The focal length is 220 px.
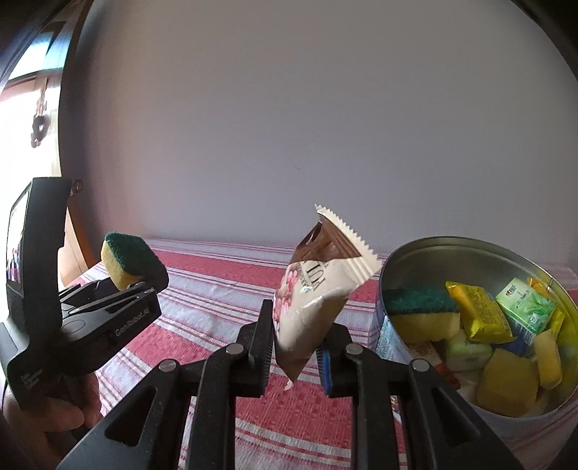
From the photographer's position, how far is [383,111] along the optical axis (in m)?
0.284

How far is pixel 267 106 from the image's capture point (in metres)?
0.326

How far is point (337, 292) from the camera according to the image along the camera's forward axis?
6.9 cm

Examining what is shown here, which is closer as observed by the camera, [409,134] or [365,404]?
[365,404]

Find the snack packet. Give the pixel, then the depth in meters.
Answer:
[318, 289], 0.074 meters

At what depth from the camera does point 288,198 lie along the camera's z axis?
394 millimetres

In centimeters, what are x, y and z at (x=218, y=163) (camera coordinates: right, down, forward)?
(-14.0, -16.7, 39.8)

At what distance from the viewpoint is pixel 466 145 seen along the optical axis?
0.850 feet

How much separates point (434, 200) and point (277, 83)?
0.338m

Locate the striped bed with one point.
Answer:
(217, 300)

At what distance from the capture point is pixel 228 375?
0.213 feet

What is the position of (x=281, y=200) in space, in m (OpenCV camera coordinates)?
(-0.014, -0.089, 0.398)

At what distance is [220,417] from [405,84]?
42.5cm

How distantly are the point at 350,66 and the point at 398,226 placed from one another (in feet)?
0.953

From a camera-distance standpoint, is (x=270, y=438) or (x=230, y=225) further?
(x=230, y=225)

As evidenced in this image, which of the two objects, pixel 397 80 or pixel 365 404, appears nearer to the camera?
pixel 365 404

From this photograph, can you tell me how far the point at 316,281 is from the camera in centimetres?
7.8

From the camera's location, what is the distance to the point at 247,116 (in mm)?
343

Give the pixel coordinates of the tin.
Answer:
[470, 250]

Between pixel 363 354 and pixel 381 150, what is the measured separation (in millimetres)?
334
